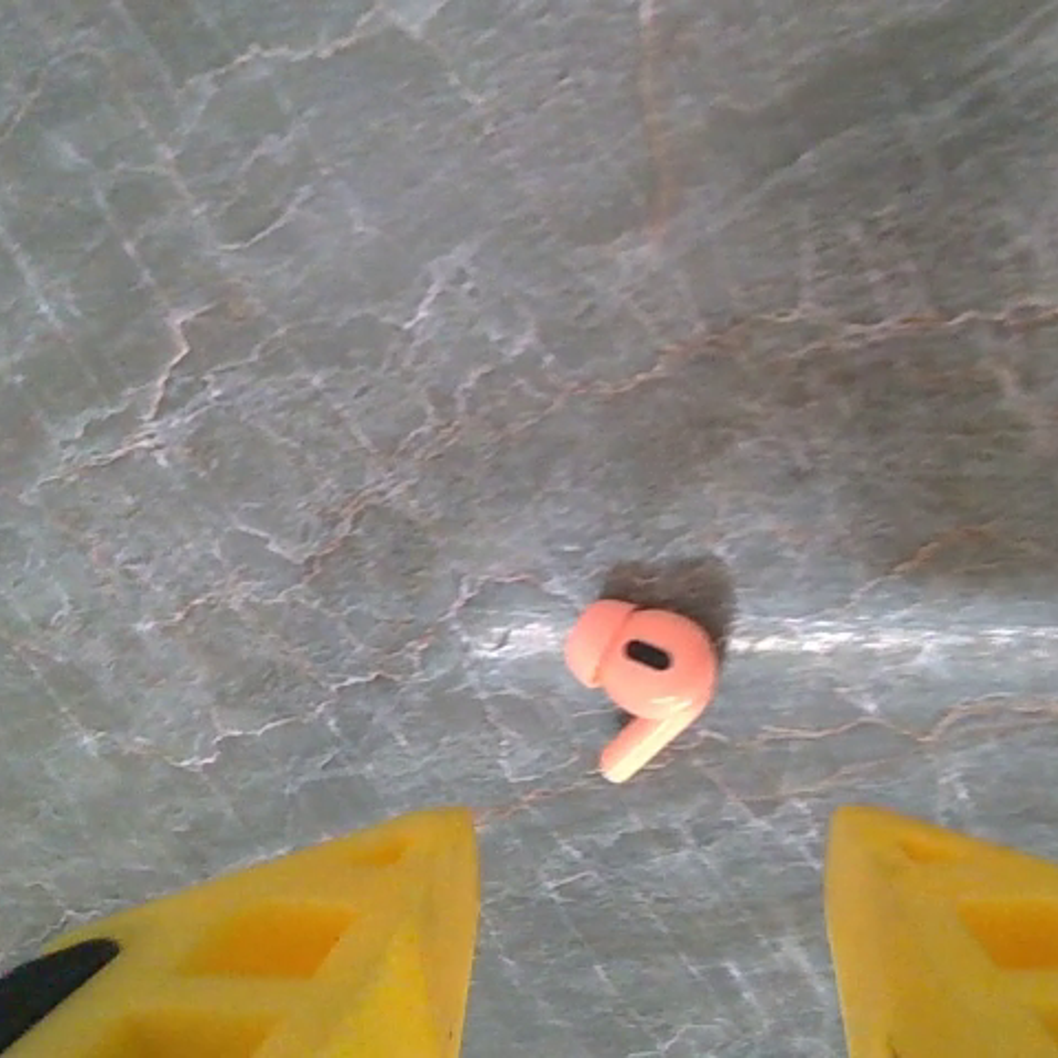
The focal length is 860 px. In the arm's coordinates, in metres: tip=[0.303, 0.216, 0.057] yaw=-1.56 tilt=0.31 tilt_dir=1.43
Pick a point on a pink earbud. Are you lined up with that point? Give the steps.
Pink earbud: pixel (640, 666)
Where the gripper would land: (718, 687)
Offset right in the picture ≈ -0.010 m
Offset up in the picture ≈ 0.004 m
Picture right, in the arm's axes = (cos(yaw), sin(yaw)) = (cos(-1.56), sin(-1.56)) = (0.011, -1.000)
Picture up, in the arm's axes = (-sin(yaw), cos(yaw)) = (1.000, 0.011)
Move = offset right · picture right + offset up · picture up = -0.010 · (0.011, -1.000) + 0.004 · (1.000, 0.011) = (0.004, 0.010) m
Goal = tip + move = (0.303, 0.216) + (0.004, 0.010) = (0.307, 0.226) m
Distance to move = √(0.004² + 0.010²) = 0.011 m
Lined up (within 0.02 m)? 0.011 < 0.02, so yes
